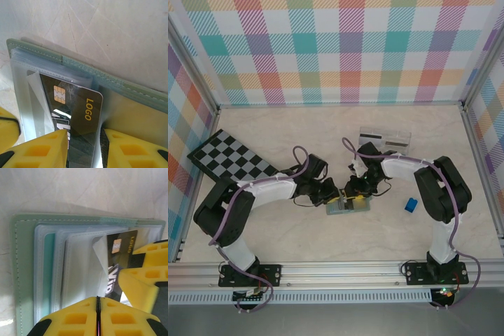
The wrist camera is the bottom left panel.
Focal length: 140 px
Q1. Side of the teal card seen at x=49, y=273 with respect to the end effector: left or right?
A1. left

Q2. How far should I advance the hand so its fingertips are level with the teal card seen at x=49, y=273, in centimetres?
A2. 0.9

